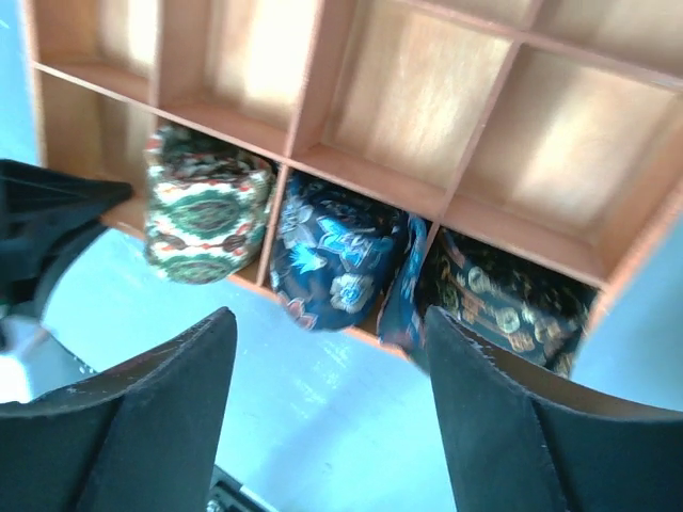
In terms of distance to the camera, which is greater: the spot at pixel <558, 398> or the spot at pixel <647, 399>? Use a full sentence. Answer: Of the spot at pixel <558, 398> and the spot at pixel <647, 399>, the one farther from the camera is the spot at pixel <647, 399>.
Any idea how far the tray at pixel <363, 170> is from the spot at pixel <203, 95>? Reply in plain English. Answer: Straight-line distance, the tray at pixel <363, 170> to the spot at pixel <203, 95>: 115 millimetres.
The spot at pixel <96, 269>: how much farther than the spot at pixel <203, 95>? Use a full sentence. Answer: The front-to-back separation from the spot at pixel <203, 95> back to the spot at pixel <96, 269> is 113 millimetres.
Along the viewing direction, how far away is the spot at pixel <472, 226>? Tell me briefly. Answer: The depth of the spot at pixel <472, 226> is 201 millimetres.
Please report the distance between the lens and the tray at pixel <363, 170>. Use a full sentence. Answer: The tray at pixel <363, 170> is at a depth of 228 millimetres.
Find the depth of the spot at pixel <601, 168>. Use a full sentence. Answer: Along the camera's viewing axis, the spot at pixel <601, 168> is 209 millimetres out.
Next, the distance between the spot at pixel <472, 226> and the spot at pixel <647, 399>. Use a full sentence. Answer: The Euclidean distance from the spot at pixel <472, 226> to the spot at pixel <647, 399> measures 172 millimetres.
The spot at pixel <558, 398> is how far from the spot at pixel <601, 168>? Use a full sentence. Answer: Measured point to point, the spot at pixel <601, 168> and the spot at pixel <558, 398> are 178 millimetres apart.
